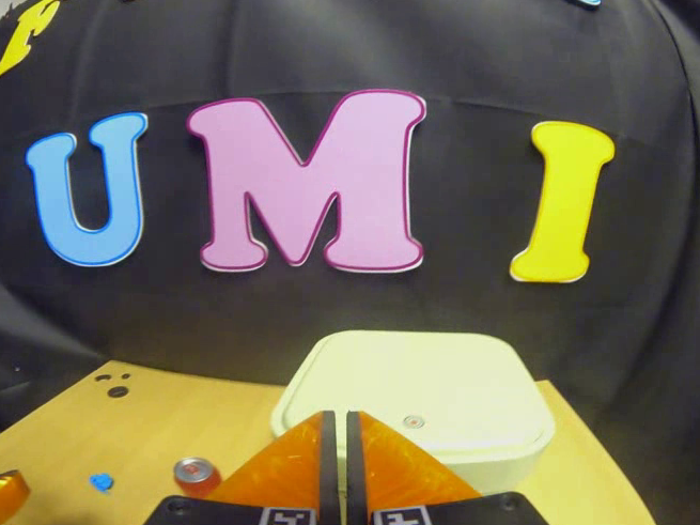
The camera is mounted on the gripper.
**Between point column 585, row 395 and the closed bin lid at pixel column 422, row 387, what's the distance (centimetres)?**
66.8cm

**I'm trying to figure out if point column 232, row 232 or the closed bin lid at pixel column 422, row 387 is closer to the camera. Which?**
the closed bin lid at pixel column 422, row 387

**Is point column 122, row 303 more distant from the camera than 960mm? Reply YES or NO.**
NO

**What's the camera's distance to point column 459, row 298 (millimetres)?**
542mm

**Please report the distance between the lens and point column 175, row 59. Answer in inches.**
16.0in

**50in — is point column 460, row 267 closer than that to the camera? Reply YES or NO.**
YES

